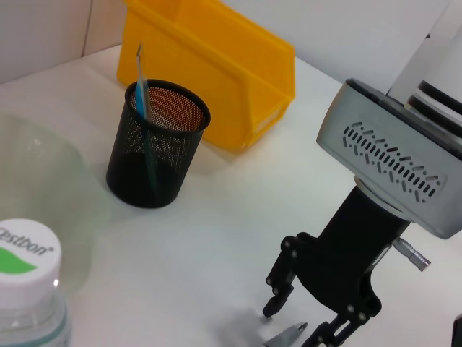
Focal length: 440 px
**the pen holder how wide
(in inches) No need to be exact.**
Best guess: 3 in.

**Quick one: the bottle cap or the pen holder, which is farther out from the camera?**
Looks like the pen holder.

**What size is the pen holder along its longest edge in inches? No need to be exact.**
close to 5 in

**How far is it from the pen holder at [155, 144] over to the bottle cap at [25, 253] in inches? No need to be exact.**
approx 9 in

